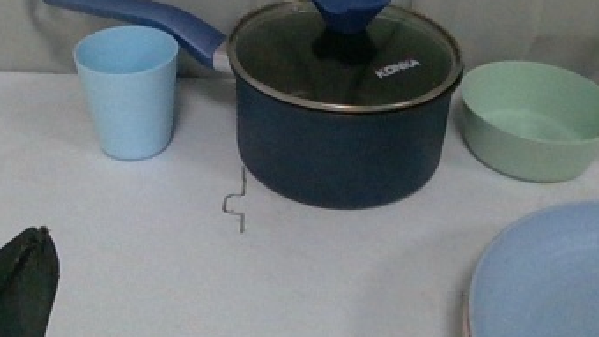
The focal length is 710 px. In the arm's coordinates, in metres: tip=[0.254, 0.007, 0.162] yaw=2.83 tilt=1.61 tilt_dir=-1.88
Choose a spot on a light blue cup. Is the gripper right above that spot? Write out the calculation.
Light blue cup: at (145, 120)
Going straight down, the gripper lands: below the image
Gap right in the image ≈ -0.088 m
Gap up in the image ≈ 0.374 m
Image right, in the arm's axes = (cos(yaw), sin(yaw)) = (cos(2.83), sin(2.83)) = (-0.952, 0.307)
Image up, in the arm's axes = (-sin(yaw), cos(yaw)) = (-0.307, -0.952)
Move = gap right × image right + gap up × image up = -0.088 × (-0.952, 0.307) + 0.374 × (-0.307, -0.952) = (-0.031, -0.383) m
Goal = tip + move = (0.254, 0.007) + (-0.031, -0.383) = (0.223, -0.376) m
Distance to move = √((-0.031)² + (-0.383)²) = 0.384 m
Lined up (within 0.02 m)? 0.384 ≥ 0.02, so no
